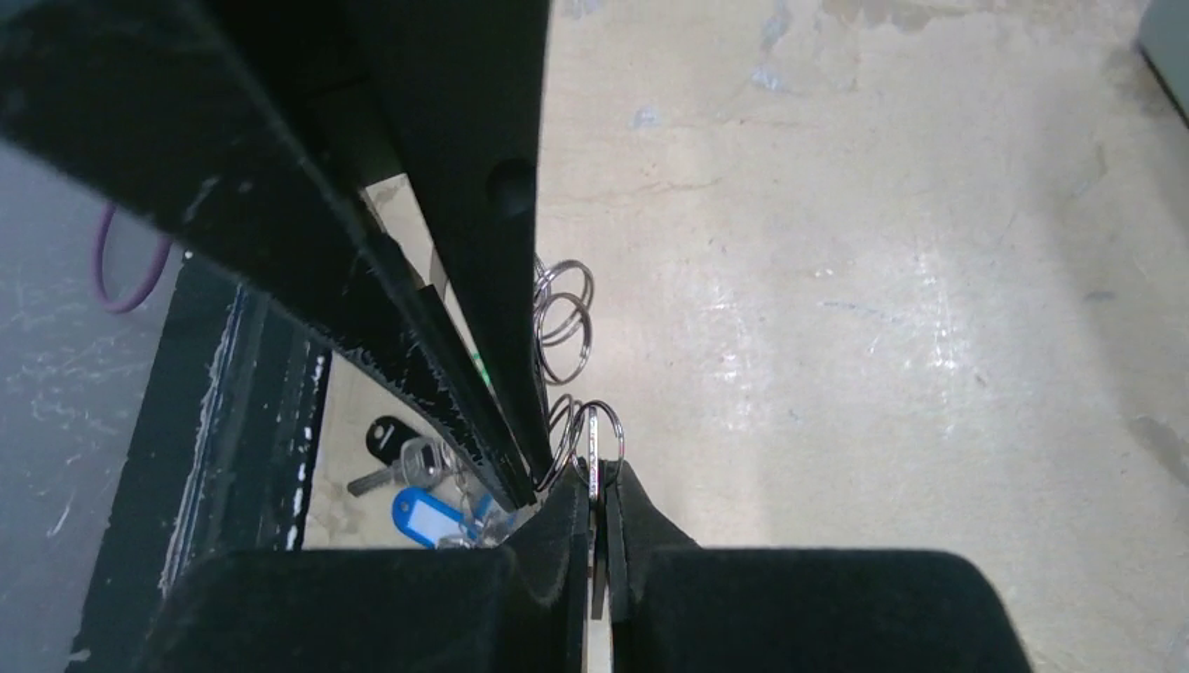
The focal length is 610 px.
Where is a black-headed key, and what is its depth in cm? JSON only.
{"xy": [384, 438], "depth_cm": 30.6}
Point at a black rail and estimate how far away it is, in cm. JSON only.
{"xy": [211, 421], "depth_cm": 32.7}
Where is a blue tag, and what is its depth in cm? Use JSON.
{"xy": [421, 512], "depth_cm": 28.5}
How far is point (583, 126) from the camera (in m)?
0.352
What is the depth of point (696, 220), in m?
0.312
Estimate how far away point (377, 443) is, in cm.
30.6
